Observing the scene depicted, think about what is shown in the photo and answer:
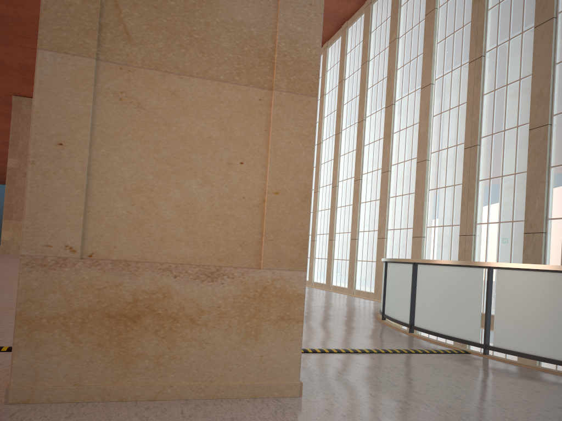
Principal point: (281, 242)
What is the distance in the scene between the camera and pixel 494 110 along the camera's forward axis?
18.2 metres

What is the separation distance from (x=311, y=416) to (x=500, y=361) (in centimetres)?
521

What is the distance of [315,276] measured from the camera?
34.2 metres

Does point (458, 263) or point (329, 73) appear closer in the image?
point (458, 263)

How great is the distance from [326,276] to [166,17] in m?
27.4

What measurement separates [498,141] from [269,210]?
1521 centimetres

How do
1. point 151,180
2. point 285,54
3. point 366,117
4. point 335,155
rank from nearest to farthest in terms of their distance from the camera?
point 151,180 → point 285,54 → point 366,117 → point 335,155

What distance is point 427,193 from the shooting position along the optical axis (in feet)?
72.1

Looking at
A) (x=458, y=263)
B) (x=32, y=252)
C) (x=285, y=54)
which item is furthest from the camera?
(x=458, y=263)

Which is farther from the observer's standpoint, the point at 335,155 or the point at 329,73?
the point at 329,73

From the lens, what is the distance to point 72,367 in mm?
4917

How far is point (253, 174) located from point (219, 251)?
3.15ft

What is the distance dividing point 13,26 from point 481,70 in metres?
33.6

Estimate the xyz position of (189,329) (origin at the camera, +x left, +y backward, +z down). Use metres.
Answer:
(1.00, -5.28, 0.95)

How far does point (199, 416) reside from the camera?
4732 millimetres

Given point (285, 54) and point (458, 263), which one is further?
point (458, 263)

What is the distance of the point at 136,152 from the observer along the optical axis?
16.9 feet

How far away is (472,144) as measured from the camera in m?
19.1

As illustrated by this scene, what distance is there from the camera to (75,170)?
4943 millimetres

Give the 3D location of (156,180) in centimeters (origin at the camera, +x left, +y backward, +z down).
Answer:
(134, -522, -66)

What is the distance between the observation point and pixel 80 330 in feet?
16.2

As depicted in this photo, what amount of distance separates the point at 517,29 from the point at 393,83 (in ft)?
27.5

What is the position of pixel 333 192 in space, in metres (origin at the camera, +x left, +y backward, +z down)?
(-3.44, -31.87, -3.26)
